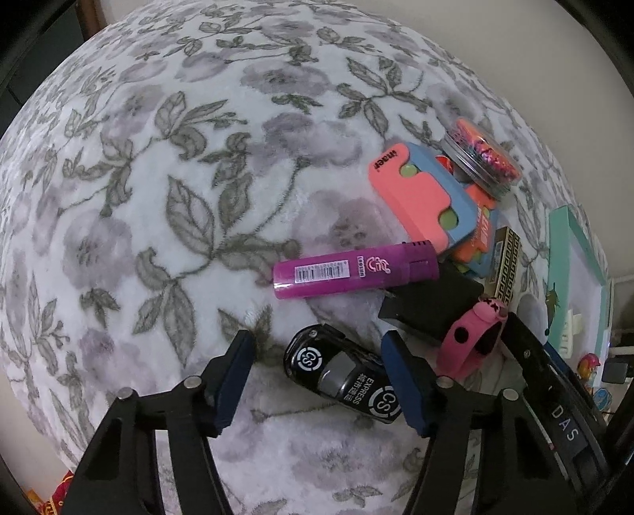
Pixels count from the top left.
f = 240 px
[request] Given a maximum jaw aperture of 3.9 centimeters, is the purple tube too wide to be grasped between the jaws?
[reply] no
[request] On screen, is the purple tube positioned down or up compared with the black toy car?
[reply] up
